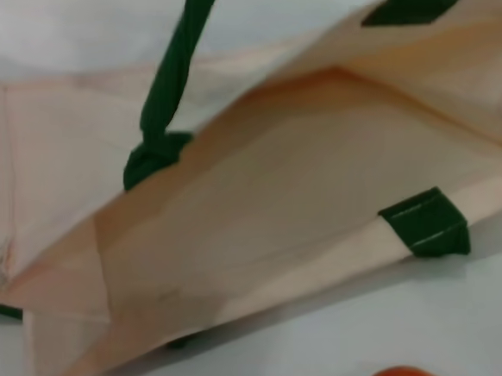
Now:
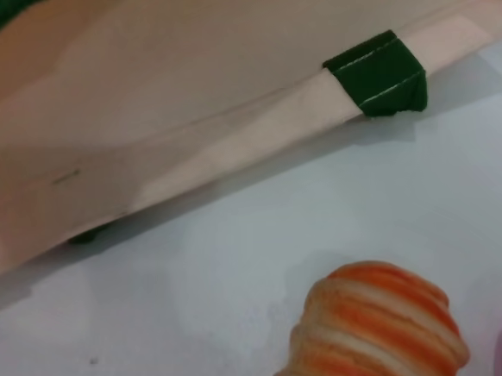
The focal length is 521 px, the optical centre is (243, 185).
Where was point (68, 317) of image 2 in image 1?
out of view
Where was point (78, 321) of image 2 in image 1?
out of view
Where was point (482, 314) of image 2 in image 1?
out of view
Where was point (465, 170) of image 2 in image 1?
out of view
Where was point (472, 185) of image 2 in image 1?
out of view
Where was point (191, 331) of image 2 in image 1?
out of view
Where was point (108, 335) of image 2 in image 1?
out of view
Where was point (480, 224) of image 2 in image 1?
out of view
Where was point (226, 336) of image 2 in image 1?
out of view
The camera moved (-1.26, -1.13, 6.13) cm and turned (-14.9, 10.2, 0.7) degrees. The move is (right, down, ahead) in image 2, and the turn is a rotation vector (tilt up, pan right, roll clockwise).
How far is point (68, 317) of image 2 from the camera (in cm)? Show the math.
Match in image 1: out of view, so can't triangulate
Estimated depth ≈ 28.1 cm
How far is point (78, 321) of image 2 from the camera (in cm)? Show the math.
Match in image 1: out of view, so can't triangulate
Estimated depth ≈ 28.0 cm
